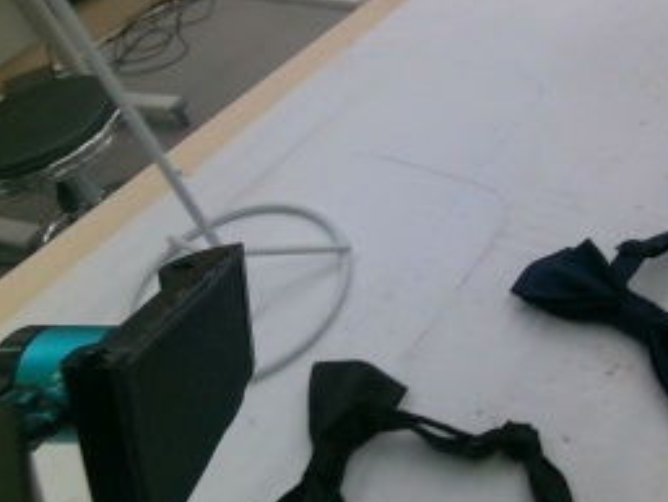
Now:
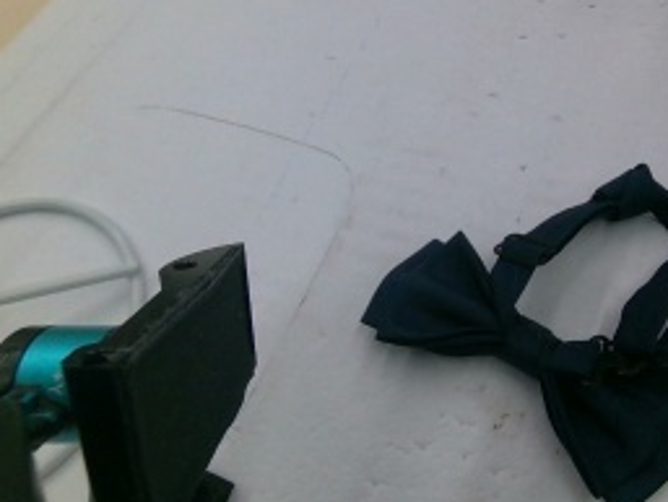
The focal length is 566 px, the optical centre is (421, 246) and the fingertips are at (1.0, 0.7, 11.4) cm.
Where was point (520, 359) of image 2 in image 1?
[631, 324]
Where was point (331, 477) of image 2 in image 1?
[479, 393]
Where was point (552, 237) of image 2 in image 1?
[660, 242]
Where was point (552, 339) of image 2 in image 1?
[656, 308]
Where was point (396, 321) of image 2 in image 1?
[536, 288]
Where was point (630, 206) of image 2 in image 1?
out of view
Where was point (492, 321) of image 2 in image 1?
[610, 292]
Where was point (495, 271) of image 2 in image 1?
[614, 263]
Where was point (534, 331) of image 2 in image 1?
[642, 302]
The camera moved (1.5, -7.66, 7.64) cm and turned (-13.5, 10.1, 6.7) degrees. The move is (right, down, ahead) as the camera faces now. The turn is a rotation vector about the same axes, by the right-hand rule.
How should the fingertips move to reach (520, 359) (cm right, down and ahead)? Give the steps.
In image 1: (631, 324)
Lens distortion: small
Without the rotation = (631, 324) rotated by (13.5, -10.1, -6.7) degrees = (523, 171)
Parallax in y = 171 − 359 = -188 px
Pixels from centre = 171 − 246 = -75 px
Depth = (focal length × move down − pixels from centre × move ahead) / parallax = (566 × (-7.66) − (-75) × 7.64) / (-188) = (-4335.56 − (-573)) / (-188) = -3762.56 / (-188) = 20.0 cm
Right of the camera = (x − centre x) × depth / focal length = (520 − 421) × 20.0 / 566 = 3.5 cm
Down from the camera = (y − centre y) × depth / focal length = (359 − 246) × 20.0 / 566 = 4.0 cm
Offset = (right, down, depth) − fingertips = (3.5, 4.0, 20.0) − (1.0, 0.7, 11.4) = (2.5, 3.3, 8.6) cm
Between the fingers? no
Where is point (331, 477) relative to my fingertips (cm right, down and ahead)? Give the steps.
In image 1: (479, 393)
Lens distortion: small
Without the rotation = (479, 393) rotated by (13.5, -10.1, -6.7) degrees = (387, 254)
Parallax in y = 254 − 477 = -223 px
Pixels from centre = 254 − 246 = 8 px
Depth = (focal length × move down − pixels from centre × move ahead) / parallax = (566 × (-7.66) − 8 × 7.64) / (-223) = (-4335.56 − 61.12) / (-223) = -4396.68 / (-223) = 19.7 cm
Right of the camera = (x − centre x) × depth / focal length = (331 − 421) × 19.7 / 566 = -3.1 cm
Down from the camera = (y − centre y) × depth / focal length = (477 − 246) × 19.7 / 566 = 8.0 cm
Offset = (right, down, depth) − fingertips = (-3.1, 8.0, 19.7) − (1.0, 0.7, 11.4) = (-4.1, 7.3, 8.3) cm
Between the fingers? no
